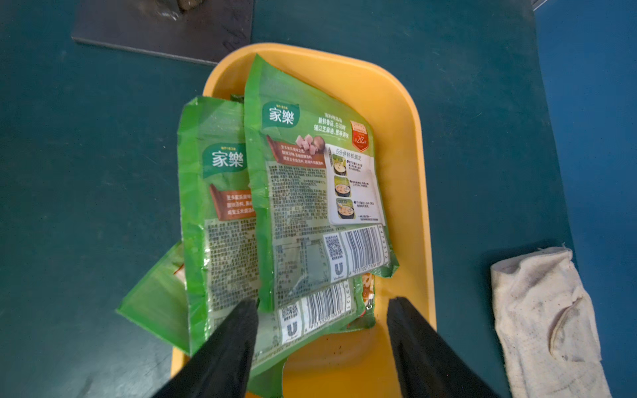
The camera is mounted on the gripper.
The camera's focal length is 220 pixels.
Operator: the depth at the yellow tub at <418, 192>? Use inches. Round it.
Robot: 7 inches
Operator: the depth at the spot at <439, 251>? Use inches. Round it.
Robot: 10 inches
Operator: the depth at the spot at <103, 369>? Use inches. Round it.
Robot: 6 inches
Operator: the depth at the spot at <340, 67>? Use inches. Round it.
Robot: 7 inches
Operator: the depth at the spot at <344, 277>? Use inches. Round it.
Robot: 6 inches
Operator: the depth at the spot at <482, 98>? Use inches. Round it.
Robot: 12 inches
